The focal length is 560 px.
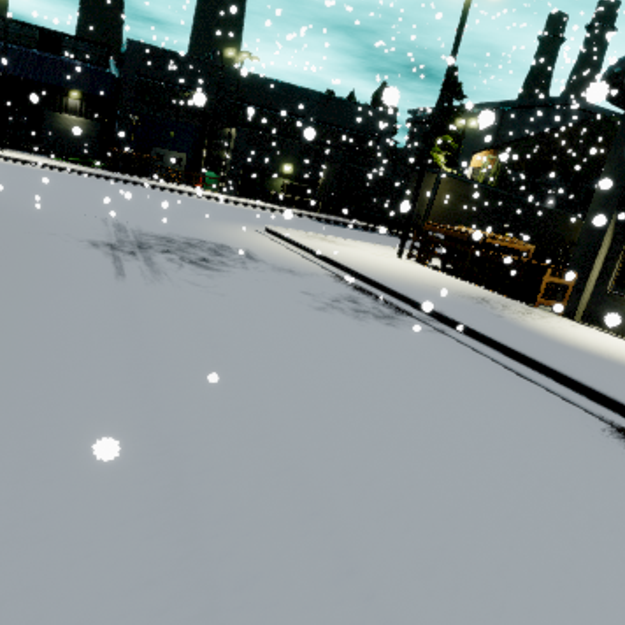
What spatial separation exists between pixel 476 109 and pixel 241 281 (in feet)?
234

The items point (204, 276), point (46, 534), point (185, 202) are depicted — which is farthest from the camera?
point (185, 202)

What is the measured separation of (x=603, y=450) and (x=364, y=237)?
28.5 m

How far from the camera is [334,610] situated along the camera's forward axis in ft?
10.4

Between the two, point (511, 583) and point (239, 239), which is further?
point (239, 239)

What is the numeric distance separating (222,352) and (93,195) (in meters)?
20.1

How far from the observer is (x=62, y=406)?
4.84 meters

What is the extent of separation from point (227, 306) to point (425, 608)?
7290 millimetres

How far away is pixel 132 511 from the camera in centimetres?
361

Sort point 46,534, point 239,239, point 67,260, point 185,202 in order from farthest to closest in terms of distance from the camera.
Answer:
point 185,202
point 239,239
point 67,260
point 46,534

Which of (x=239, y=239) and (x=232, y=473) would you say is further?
(x=239, y=239)

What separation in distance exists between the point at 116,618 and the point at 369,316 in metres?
9.57

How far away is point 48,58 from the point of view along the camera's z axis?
50.5 metres

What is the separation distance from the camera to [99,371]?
582cm

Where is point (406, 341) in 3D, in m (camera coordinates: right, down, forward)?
(1.68, 0.57, 10.44)

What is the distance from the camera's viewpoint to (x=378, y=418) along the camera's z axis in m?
6.32

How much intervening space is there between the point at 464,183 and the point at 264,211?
1492cm

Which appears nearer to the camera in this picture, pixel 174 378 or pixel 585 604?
pixel 585 604

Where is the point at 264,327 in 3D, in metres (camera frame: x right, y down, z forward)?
(-0.82, 0.27, 9.15)

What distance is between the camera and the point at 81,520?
3.40m

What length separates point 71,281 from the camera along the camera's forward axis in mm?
9292

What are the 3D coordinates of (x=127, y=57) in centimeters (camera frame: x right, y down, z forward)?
(-1507, -2032, 4649)

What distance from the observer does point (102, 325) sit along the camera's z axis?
739 centimetres
